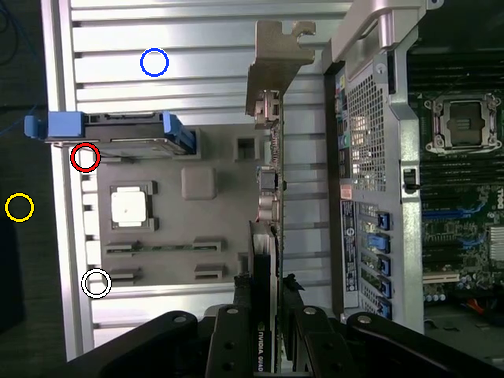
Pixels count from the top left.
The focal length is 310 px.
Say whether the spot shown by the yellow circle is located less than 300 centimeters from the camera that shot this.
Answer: Yes
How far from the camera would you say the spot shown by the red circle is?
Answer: Depth: 40.7 centimeters.
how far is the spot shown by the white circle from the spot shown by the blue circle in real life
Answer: That's roughly 30.5 centimeters.
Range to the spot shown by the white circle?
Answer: Roughly 41.4 centimeters from the viewpoint.
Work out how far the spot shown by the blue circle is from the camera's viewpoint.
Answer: The depth is 40.6 centimeters.
